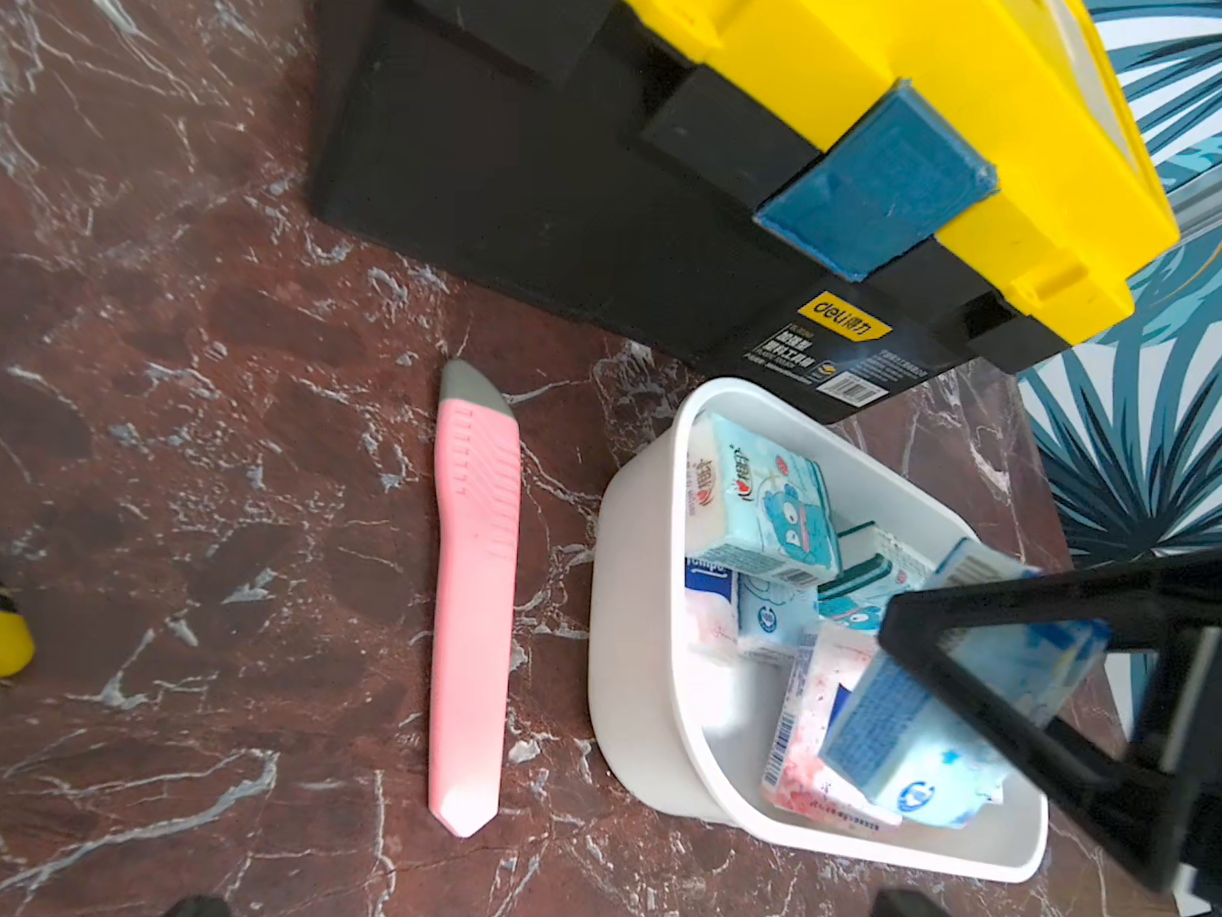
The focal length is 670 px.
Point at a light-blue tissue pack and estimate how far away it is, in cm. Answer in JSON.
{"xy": [933, 742], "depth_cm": 21.3}
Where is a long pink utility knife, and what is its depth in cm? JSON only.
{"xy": [468, 607], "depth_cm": 23.3}
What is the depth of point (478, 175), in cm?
23.1
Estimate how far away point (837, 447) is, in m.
0.304
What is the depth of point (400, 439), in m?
0.250
